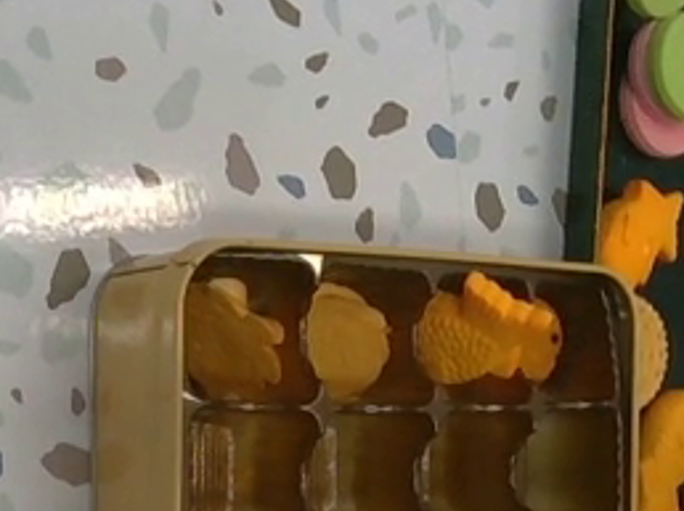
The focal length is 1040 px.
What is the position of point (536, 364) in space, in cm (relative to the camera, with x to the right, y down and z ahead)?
(6.9, 4.0, 38.9)

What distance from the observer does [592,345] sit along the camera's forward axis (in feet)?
1.272

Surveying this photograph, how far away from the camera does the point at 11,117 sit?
309 millimetres

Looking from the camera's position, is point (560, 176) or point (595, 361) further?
point (560, 176)

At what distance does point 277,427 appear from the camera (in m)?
0.317

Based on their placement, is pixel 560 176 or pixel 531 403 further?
pixel 560 176

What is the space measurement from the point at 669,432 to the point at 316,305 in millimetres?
188

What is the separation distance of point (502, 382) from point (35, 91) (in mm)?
179

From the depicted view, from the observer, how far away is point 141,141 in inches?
13.17

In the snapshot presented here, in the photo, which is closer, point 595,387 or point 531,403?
point 531,403

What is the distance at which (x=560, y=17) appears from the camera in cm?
45.0

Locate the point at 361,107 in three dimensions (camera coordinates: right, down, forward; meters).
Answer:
(0.006, -0.052, 0.388)

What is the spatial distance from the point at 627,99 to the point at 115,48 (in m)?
0.222

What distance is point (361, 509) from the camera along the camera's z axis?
1.067 ft

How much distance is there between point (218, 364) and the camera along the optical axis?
1.009 ft

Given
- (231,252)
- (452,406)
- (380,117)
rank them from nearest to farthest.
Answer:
(231,252)
(452,406)
(380,117)

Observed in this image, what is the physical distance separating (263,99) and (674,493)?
0.782 ft

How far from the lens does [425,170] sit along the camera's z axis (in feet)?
1.320

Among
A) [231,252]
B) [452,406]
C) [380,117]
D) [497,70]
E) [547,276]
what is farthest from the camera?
[497,70]

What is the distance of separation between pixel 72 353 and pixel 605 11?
25.3 centimetres

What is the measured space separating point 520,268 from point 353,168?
7.1 cm

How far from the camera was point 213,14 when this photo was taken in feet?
1.163

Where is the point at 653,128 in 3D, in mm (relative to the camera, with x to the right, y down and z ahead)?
(125, -50, 459)
